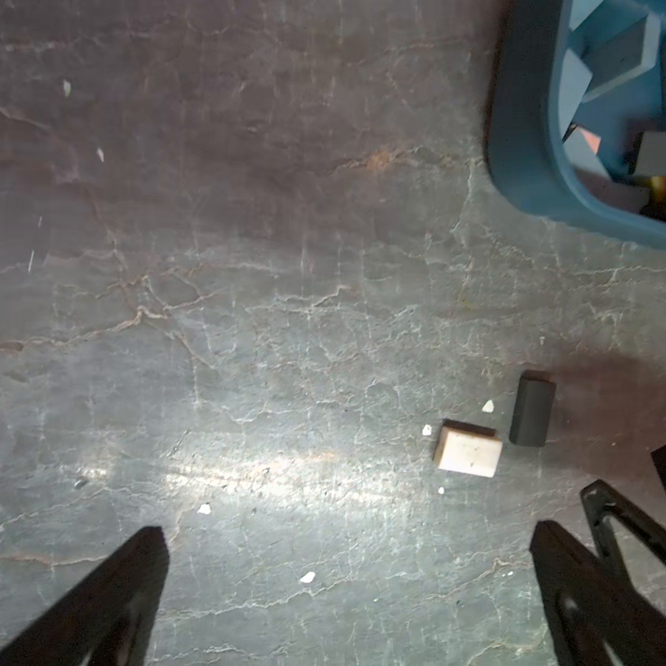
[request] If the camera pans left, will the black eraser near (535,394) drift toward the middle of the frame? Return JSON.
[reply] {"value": "no"}
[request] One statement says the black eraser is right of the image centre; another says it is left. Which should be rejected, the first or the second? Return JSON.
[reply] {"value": "the second"}
